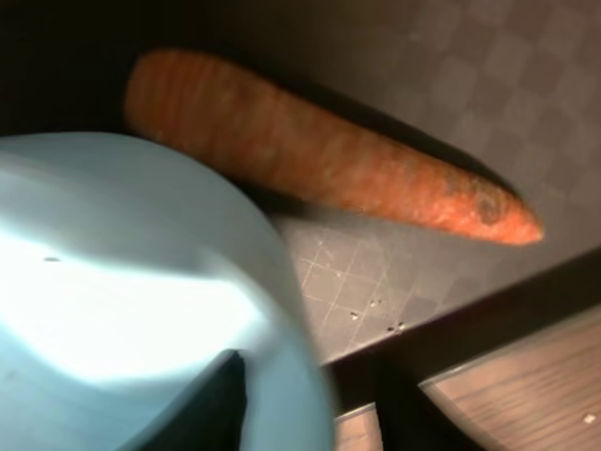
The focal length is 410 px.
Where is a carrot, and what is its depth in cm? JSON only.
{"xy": [203, 105], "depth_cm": 10.3}
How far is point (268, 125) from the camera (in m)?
0.11
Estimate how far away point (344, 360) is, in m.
0.15
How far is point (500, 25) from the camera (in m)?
0.12
